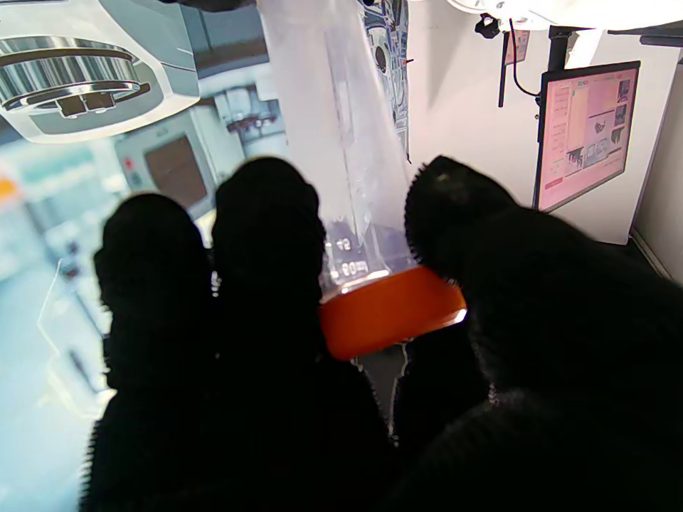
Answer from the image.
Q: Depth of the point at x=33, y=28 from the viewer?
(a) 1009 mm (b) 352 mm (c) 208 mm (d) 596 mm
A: d
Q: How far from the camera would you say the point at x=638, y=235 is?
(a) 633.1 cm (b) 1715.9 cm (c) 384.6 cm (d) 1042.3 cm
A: c
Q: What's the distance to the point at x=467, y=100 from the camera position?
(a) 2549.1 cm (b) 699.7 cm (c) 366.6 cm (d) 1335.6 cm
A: c
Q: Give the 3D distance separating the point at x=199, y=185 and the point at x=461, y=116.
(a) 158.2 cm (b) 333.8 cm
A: b
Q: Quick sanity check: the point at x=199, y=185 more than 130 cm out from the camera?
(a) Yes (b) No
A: b
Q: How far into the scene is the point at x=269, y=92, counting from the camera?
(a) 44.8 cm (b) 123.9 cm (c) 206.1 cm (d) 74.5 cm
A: b
